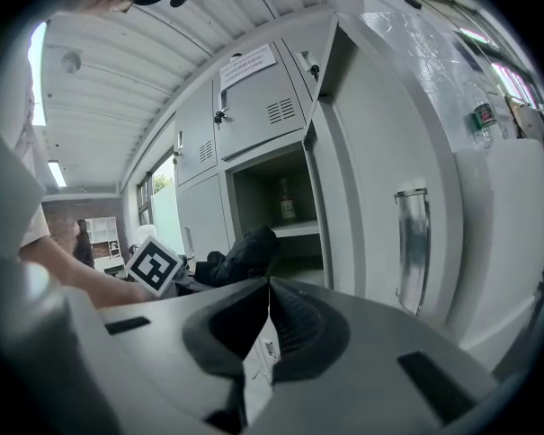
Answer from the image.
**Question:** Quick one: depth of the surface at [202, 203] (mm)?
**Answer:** 441

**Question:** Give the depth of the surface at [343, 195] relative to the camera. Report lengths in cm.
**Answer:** 15.0

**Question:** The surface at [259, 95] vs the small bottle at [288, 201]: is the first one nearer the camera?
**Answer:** yes

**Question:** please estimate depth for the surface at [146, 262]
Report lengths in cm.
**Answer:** 14.2

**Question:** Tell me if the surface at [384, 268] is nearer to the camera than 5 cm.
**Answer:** no

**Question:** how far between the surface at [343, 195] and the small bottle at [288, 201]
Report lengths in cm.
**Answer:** 42.4

